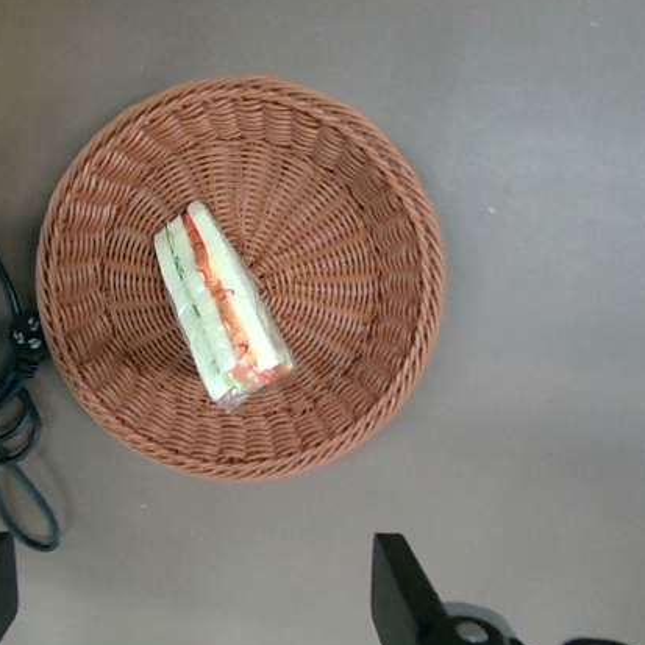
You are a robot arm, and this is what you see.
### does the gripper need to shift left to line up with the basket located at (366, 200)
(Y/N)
N

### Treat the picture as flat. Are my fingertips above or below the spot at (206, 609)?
Above

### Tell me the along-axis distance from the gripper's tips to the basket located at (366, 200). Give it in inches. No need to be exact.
Approx. 12 in

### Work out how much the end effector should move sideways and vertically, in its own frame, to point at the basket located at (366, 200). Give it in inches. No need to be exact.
Right: 4 in, up: 4 in

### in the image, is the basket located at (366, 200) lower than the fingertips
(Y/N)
N

